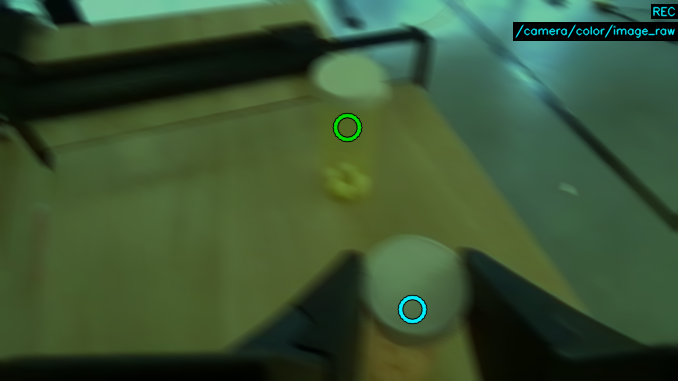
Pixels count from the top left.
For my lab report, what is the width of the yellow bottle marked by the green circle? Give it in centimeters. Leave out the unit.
2.3

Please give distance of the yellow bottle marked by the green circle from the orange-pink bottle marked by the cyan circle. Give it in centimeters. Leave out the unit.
8.6

